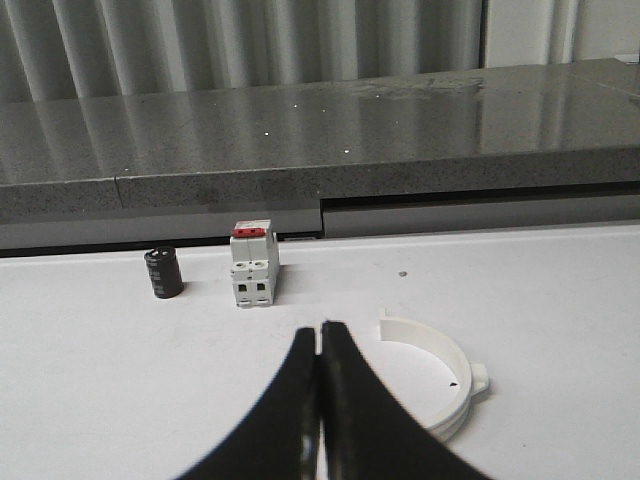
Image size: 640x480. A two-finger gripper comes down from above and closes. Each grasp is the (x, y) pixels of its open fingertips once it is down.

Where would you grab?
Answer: [[142, 289], [188, 267]]

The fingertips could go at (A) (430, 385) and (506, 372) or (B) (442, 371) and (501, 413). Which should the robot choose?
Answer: A

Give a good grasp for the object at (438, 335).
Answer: [[431, 364], [470, 357]]

